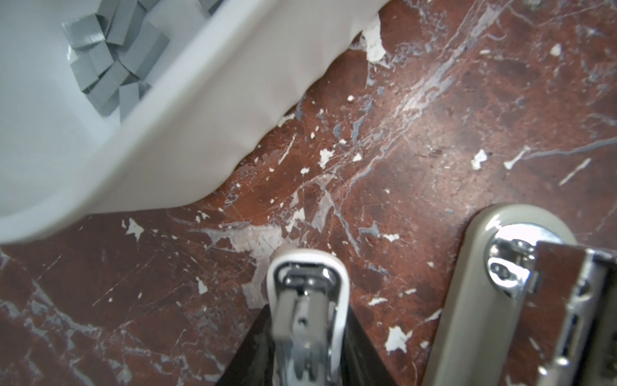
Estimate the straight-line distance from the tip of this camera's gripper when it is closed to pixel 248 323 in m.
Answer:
0.03

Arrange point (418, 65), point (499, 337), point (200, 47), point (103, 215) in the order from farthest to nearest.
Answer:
point (103, 215) > point (418, 65) > point (499, 337) > point (200, 47)

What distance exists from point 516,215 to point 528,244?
0.034ft

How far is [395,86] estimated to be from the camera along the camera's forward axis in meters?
0.10

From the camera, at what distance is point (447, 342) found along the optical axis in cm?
8.5

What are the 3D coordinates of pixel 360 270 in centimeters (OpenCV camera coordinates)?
(2.4, 3.3, 9.8)

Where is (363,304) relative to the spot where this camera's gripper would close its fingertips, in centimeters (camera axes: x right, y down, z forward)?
(2.6, -0.4, 0.3)

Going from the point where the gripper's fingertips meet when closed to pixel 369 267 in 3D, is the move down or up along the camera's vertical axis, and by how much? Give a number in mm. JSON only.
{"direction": "up", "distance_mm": 19}

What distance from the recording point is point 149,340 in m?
0.11

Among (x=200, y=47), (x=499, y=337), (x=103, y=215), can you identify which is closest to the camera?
(x=200, y=47)

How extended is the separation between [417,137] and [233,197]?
0.09 m

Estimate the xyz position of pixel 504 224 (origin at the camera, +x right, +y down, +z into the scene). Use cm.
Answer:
(7.7, 1.2, 8.4)

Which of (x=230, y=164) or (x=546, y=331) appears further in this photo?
(x=230, y=164)

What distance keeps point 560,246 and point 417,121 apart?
63mm

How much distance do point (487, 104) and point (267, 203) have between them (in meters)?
0.11

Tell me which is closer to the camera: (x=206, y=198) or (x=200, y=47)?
(x=200, y=47)

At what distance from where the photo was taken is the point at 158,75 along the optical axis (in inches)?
4.78

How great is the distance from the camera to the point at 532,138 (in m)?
0.09

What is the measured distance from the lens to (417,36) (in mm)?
104

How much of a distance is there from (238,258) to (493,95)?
138 mm

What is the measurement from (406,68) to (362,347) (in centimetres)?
11.1

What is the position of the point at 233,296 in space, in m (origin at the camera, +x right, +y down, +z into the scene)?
(-0.037, 0.048, 0.107)

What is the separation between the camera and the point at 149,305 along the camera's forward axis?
113 mm

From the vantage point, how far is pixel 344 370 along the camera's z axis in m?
0.07

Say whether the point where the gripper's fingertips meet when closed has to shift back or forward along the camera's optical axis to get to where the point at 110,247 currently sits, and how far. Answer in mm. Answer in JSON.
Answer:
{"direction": "forward", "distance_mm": 26}

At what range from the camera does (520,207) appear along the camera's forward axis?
85 millimetres

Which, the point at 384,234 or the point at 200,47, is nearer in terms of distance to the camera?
the point at 200,47
